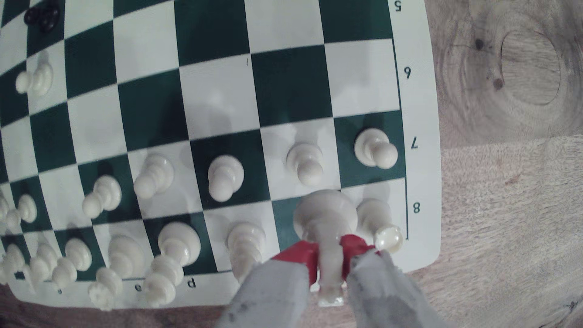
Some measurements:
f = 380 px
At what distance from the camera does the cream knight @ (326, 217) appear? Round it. ~12 centimeters
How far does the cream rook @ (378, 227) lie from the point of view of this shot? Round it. ~18 centimeters
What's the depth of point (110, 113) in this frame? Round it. ~18 centimeters
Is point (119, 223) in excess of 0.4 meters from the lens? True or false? false
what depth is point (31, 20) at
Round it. ~13 centimeters
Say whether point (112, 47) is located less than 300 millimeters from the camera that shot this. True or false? true
